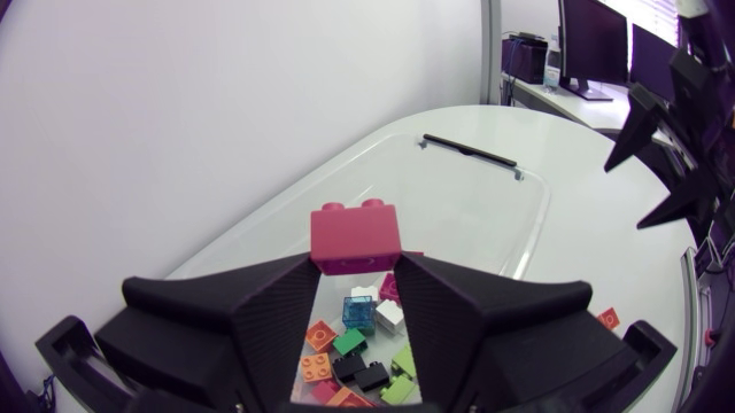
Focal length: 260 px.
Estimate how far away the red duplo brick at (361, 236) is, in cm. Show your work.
Physical size ≈ 3.4 cm
Edges: (310, 241), (399, 233)
Apparent size = √((399 - 310)² + (241 - 233)²) = 89 px
Distance = focal length · physical size / apparent size = 260 · 3.4 / 89 = 9.9 cm
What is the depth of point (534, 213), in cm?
17.2
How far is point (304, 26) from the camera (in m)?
0.46
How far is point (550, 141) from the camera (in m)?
0.57
